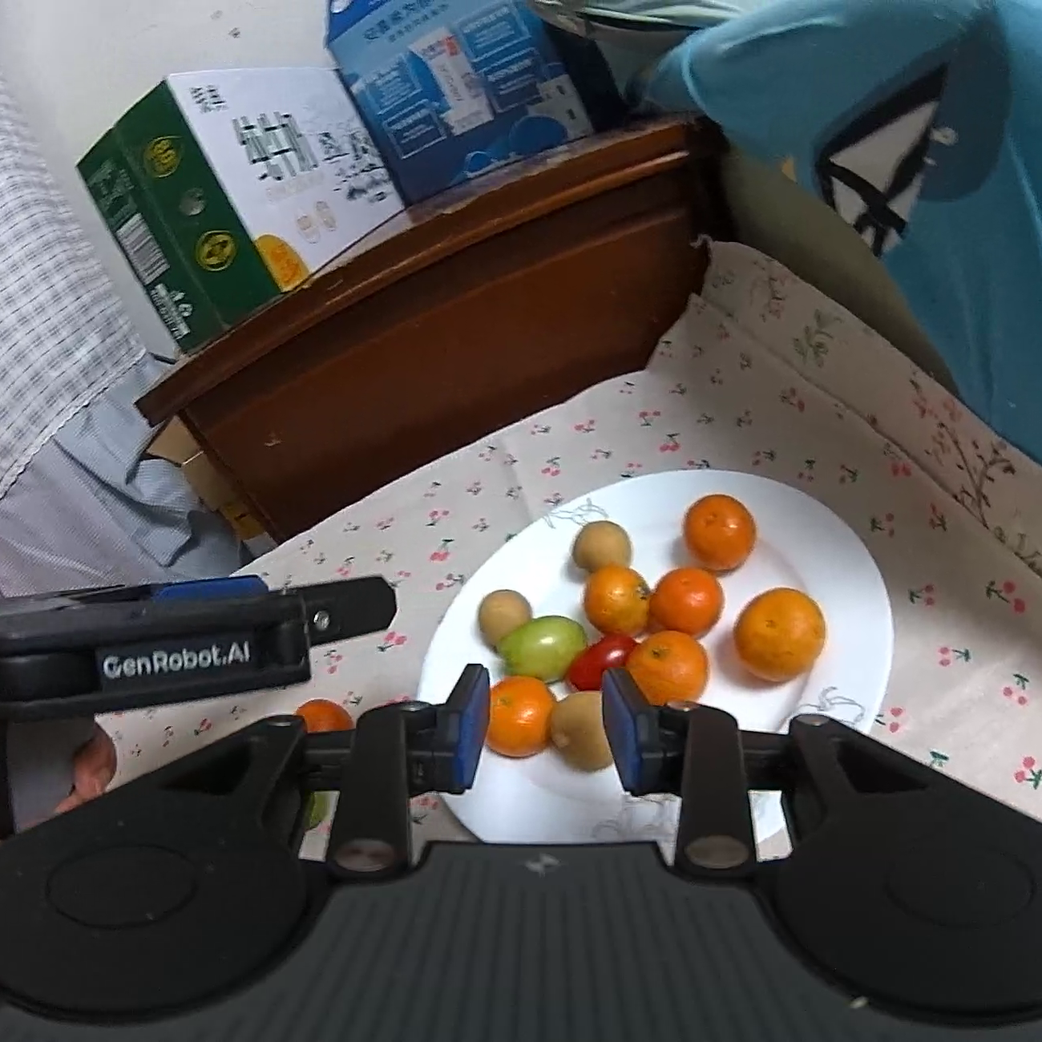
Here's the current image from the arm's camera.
- deeper object, the orange near (781,623) vs the green fruit near (541,649): the green fruit
- the green fruit near (541,649) aperture needed: 0.036 m
- the white plate depth from viewpoint: 0.213 m
